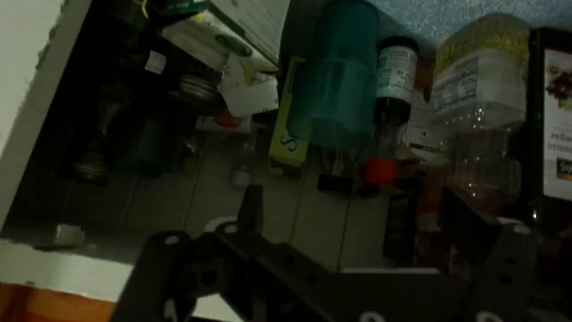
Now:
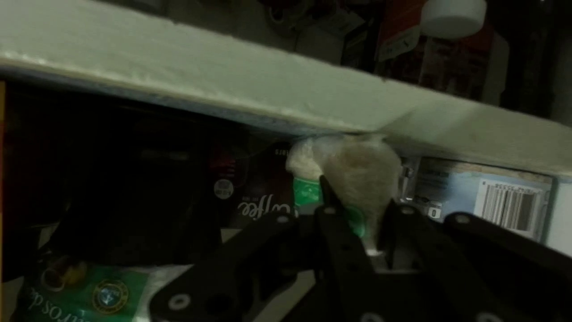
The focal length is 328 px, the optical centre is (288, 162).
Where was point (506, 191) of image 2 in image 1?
out of view
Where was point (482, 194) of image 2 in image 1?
out of view
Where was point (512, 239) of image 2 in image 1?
on the gripper
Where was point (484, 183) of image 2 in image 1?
out of view
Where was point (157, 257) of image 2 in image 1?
out of view
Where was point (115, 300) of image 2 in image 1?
out of view
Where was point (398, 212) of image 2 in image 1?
on the gripper
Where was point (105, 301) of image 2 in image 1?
out of view
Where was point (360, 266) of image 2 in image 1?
on the gripper
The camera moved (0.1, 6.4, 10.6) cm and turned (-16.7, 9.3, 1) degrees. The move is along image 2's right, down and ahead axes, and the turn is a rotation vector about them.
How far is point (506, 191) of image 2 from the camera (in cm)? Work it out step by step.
Same point in image 1: out of view, so can't triangulate
Estimated depth ≈ 20.6 cm
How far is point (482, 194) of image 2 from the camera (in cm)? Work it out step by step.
Same point in image 1: out of view, so can't triangulate
Estimated depth ≈ 20.9 cm
